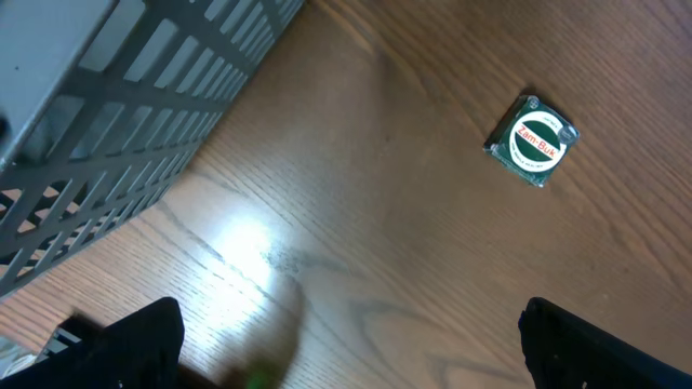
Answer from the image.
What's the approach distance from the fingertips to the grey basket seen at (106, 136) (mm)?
73 mm more.
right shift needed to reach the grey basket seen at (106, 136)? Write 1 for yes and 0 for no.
0
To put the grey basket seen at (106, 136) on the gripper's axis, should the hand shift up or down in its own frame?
It's up.
